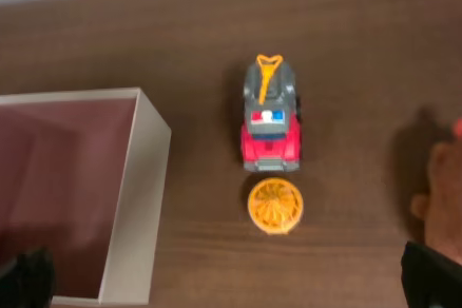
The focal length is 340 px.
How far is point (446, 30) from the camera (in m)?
0.40
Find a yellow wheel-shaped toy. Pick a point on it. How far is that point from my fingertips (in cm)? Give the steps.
Where the fingertips would meet: pixel (217, 264), depth ≈ 9.5 cm
Yellow wheel-shaped toy: pixel (274, 201), depth ≈ 32.4 cm
Ahead = object depth - fingertip depth = 32.4 - 9.5 = 22.9 cm
Right of the fingertips ≈ 5.3 cm
Down from the fingertips ≈ 2.5 cm
Straight-line distance = √(ahead² + right² + down²) = √(22.9² + 5.3² + 2.5²) = 23.6 cm
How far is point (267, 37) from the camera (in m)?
0.45
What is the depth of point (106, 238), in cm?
37.2
